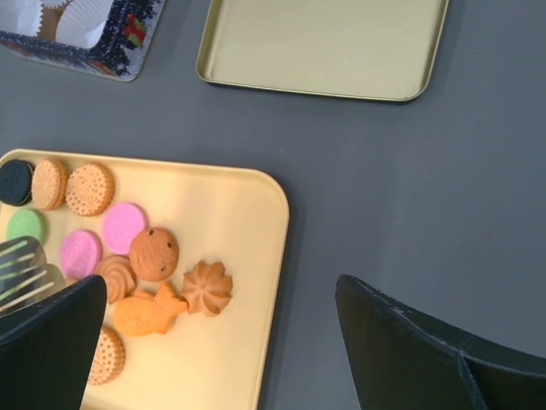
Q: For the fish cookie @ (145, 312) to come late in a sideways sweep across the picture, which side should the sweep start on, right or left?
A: Right
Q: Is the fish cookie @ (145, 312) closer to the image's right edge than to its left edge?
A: No
